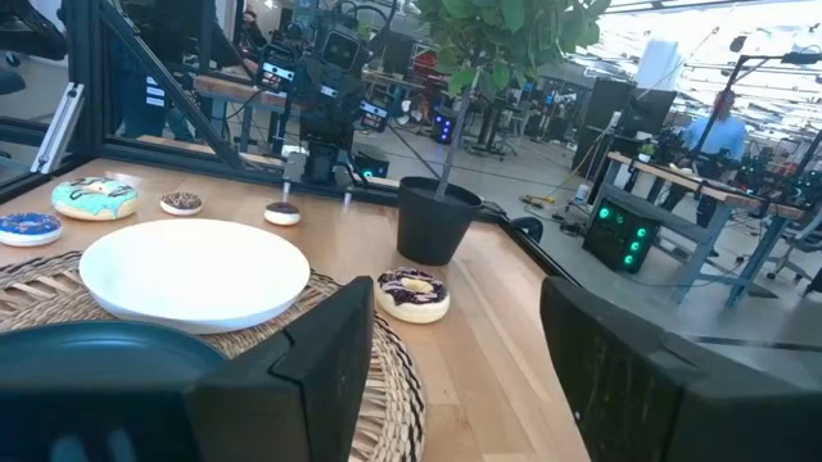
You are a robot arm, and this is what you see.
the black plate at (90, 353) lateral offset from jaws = left by 22.1cm
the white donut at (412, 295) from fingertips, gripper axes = left by 0.9cm, down by 16.2cm, forward by 29.5cm
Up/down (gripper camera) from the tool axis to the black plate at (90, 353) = down
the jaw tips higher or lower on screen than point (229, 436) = higher
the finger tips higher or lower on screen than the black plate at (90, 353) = higher
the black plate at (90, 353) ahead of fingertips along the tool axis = 13.0cm
